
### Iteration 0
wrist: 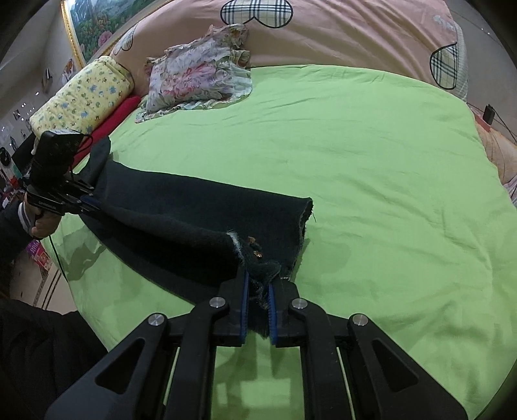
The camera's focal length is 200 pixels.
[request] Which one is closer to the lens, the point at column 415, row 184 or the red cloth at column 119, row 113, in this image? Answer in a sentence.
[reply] Between the red cloth at column 119, row 113 and the point at column 415, row 184, the nearer to the camera turns out to be the point at column 415, row 184.

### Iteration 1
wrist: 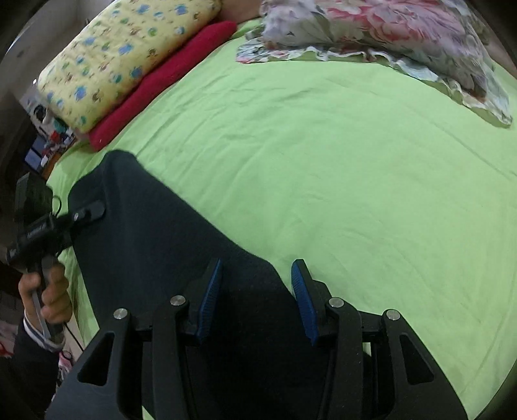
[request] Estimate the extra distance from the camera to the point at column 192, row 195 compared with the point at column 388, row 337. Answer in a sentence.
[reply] The point at column 192, row 195 is more remote from the camera than the point at column 388, row 337 by 0.113 meters.
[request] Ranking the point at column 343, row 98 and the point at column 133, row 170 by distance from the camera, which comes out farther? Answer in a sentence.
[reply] Between the point at column 133, row 170 and the point at column 343, row 98, the one that lies farther from the camera is the point at column 133, row 170.
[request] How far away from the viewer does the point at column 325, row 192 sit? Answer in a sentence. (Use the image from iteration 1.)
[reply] The distance between the lens and the point at column 325, row 192 is 0.124 meters.
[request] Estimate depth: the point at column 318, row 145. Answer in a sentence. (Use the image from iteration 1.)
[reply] The distance between the camera and the point at column 318, row 145 comes out to 0.140 meters.
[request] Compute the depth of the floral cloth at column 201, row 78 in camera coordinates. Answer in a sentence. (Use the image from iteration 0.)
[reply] Looking through the camera, the floral cloth at column 201, row 78 is about 0.429 meters away.
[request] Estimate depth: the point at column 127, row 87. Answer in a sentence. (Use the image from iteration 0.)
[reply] The distance between the camera and the point at column 127, row 87 comes out to 0.598 meters.
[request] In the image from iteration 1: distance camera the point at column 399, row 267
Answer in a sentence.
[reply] Seen from the camera, the point at column 399, row 267 lies at a depth of 0.090 meters.
